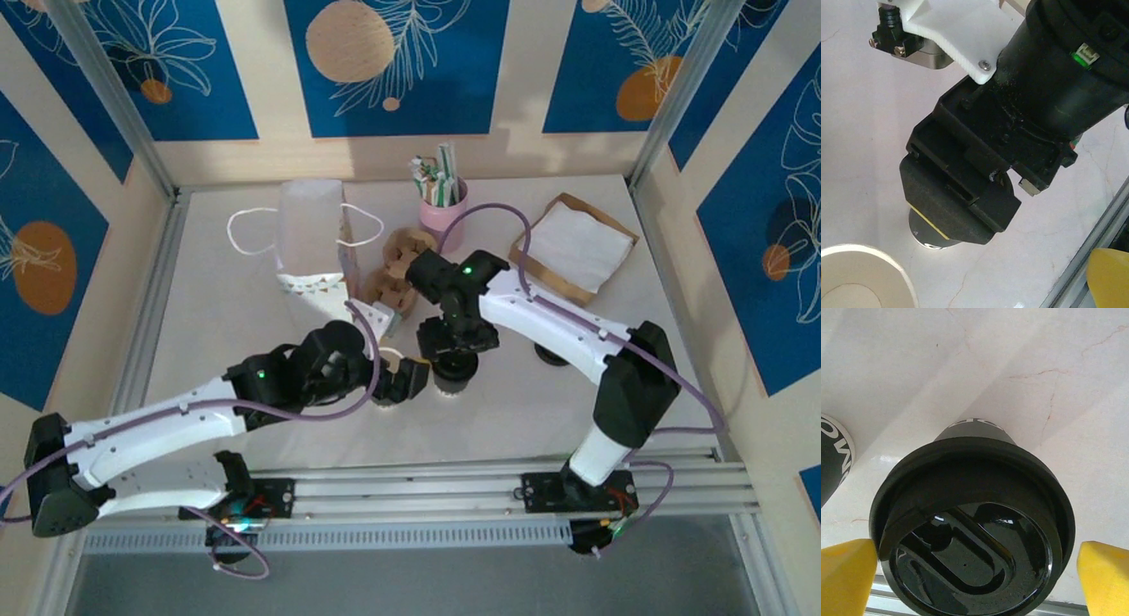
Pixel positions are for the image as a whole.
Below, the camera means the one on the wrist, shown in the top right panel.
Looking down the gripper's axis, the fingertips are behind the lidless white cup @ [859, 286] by 10.3 centimeters.
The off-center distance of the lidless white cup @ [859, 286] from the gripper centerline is 8.4 centimeters to the left.
